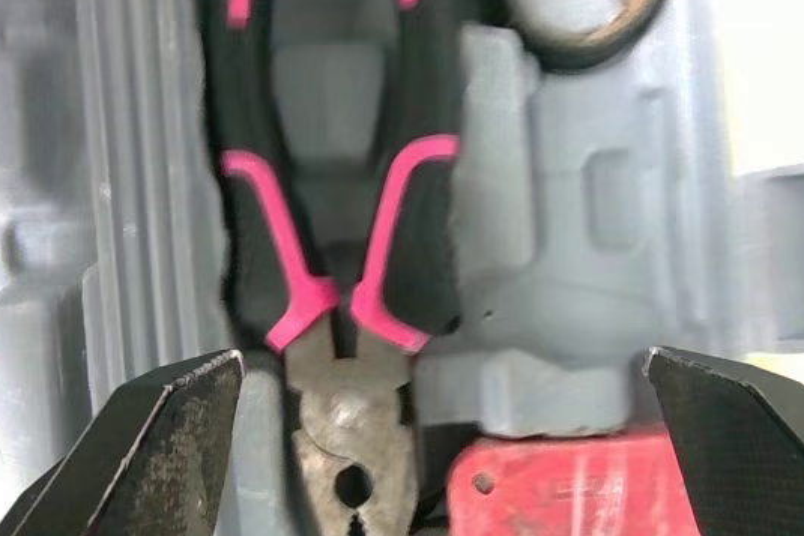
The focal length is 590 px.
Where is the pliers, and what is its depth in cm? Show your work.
Pixel: (346, 341)
Edge pixels: (227, 286), (454, 286)
Apparent size = 454 - 227 = 227 px
Actual size ~ 4.8 cm
Distance from the camera = focal length * actual size / apparent size = 590 * 4.8 / 227 = 12.5 cm
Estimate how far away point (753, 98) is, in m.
0.13
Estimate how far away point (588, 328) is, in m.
0.13
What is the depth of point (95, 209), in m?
0.13
